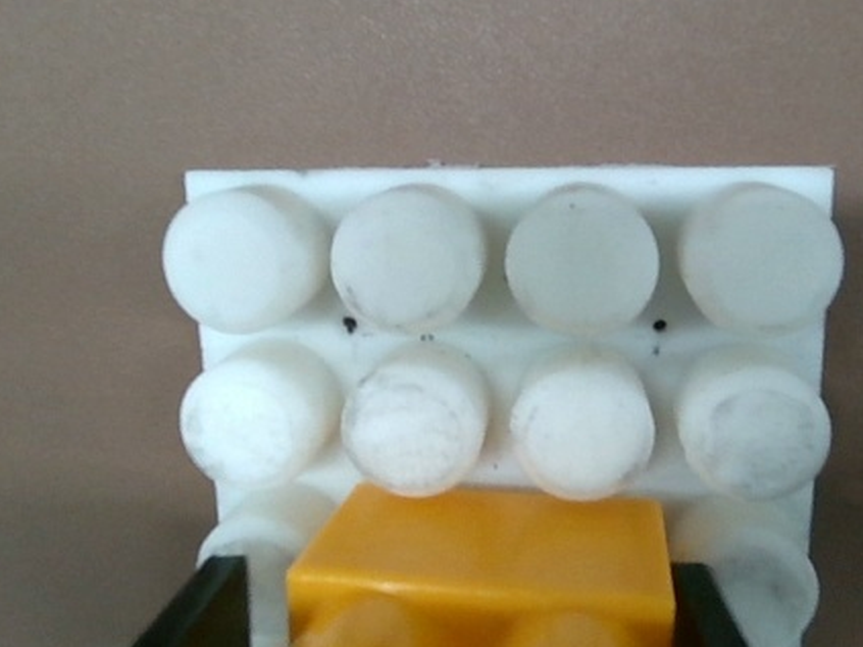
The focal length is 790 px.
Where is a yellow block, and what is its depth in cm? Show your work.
Position in the image: (484, 623)
Opposite edges: (292, 625), (672, 625)
Apparent span = 672 - 292 = 380 px
Actual span ~ 6.1 cm
Depth = focal length * actual span / apparent span = 790 * 6.1 / 380 = 12.7 cm
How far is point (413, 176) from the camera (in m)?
0.160
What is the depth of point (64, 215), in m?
0.169
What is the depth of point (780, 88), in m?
0.152
